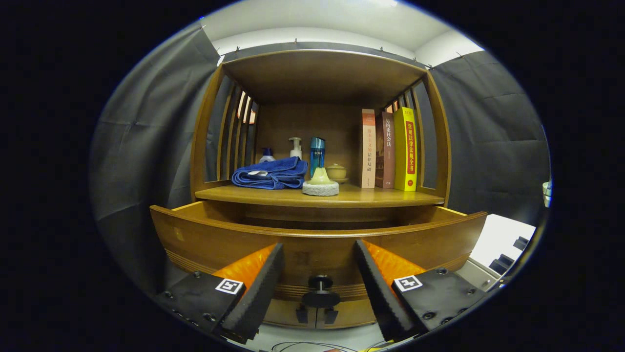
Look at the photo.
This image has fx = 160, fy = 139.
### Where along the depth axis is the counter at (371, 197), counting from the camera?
12.0 in

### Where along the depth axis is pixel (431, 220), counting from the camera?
11.0 in

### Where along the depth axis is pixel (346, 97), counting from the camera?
20.8 in

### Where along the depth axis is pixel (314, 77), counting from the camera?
15.4 in

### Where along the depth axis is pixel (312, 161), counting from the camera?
22.6 in

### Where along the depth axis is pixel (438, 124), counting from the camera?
10.8 in

